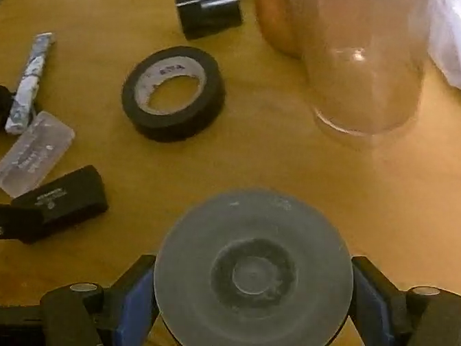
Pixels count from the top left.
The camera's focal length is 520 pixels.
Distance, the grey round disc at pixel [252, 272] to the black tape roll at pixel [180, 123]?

22.1cm

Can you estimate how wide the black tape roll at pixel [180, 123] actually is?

7.2cm

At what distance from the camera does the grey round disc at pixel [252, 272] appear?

12.7cm

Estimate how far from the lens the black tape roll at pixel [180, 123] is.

33.7cm

